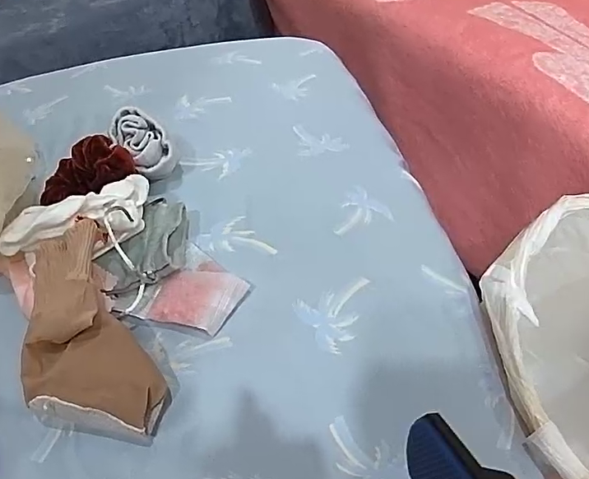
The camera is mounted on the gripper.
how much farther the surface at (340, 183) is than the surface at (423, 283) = 64 millimetres
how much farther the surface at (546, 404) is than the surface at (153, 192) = 73 millimetres
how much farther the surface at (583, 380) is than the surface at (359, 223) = 96 millimetres
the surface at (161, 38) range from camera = 729 millimetres
